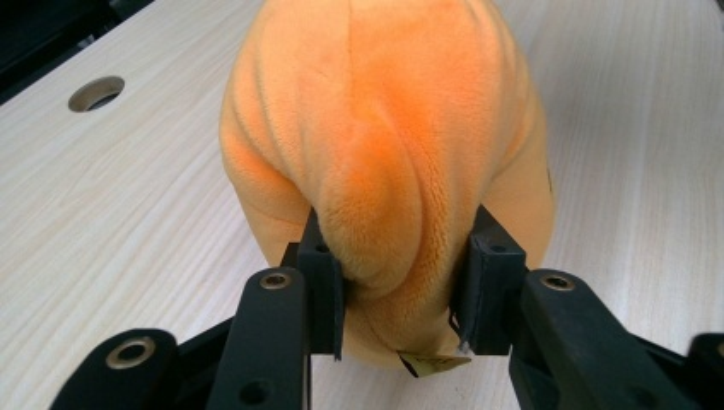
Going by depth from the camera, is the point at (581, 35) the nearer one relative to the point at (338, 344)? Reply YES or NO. NO.
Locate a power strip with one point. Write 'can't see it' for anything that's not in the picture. can't see it
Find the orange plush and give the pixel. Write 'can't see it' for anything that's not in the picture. (385, 171)
